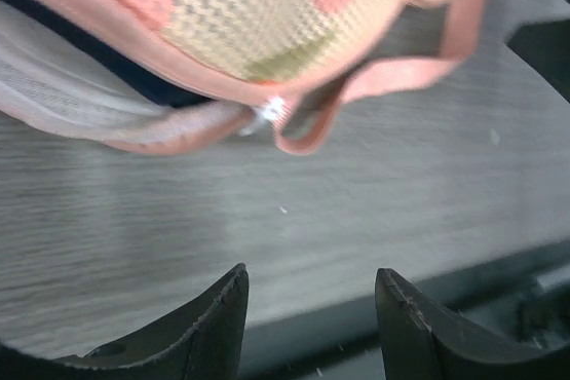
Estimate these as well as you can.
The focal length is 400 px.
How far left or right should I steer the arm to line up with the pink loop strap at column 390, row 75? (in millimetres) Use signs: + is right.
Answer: 42
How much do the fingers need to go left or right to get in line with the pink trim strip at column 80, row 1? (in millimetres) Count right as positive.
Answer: -38
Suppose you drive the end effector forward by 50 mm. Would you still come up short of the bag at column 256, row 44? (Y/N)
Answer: N
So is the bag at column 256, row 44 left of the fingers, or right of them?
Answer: left
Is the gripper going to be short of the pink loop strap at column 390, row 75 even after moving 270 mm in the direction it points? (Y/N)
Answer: N
